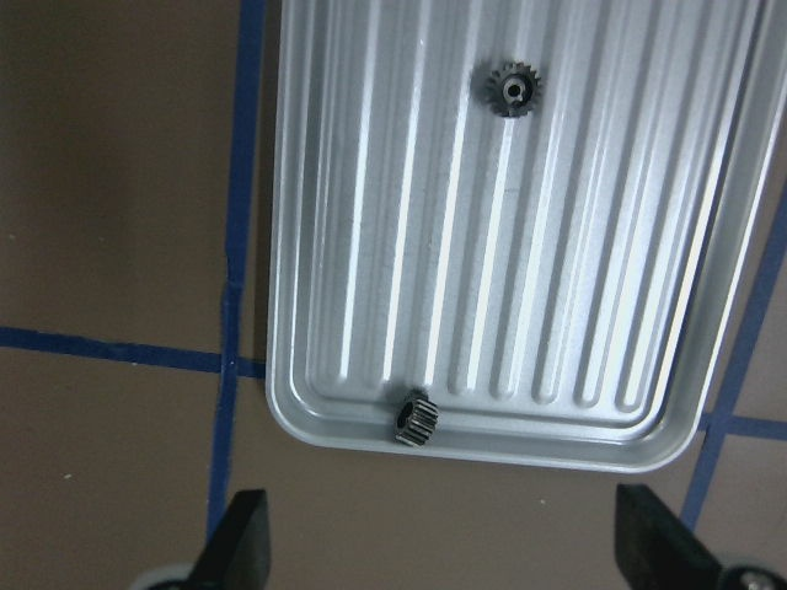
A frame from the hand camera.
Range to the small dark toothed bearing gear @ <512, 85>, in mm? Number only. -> 224
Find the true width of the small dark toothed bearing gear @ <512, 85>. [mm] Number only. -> 21
